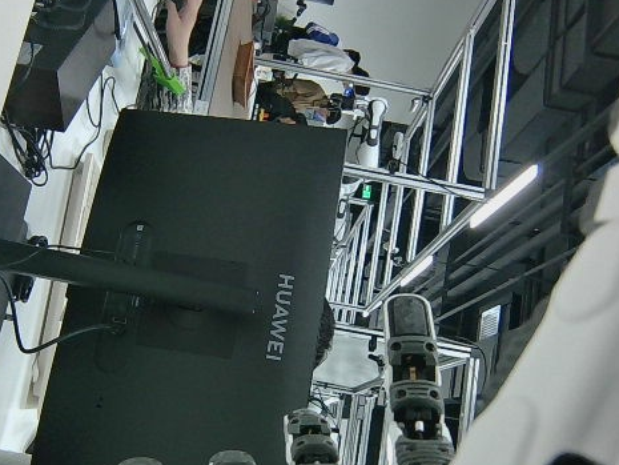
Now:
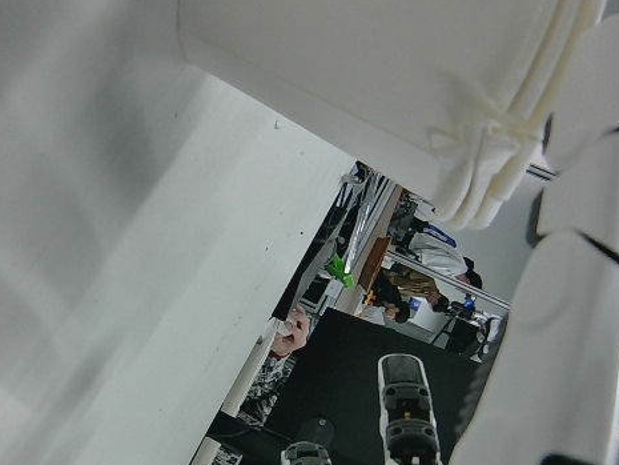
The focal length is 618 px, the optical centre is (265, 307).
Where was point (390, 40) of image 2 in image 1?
out of view
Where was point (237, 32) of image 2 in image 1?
out of view
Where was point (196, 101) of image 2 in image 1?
out of view
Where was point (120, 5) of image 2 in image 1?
out of view
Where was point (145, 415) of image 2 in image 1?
out of view
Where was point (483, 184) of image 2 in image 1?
out of view
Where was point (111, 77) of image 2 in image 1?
out of view
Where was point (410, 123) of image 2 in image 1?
out of view
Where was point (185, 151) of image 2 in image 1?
out of view
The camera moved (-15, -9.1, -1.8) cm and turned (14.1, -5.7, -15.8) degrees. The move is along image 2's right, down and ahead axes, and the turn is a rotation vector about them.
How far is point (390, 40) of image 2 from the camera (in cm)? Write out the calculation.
Match in image 1: out of view, so can't triangulate
Estimated depth ≈ 17.5 cm
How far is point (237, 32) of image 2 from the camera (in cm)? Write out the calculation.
Match in image 1: out of view, so can't triangulate
Estimated depth ≈ 19.5 cm
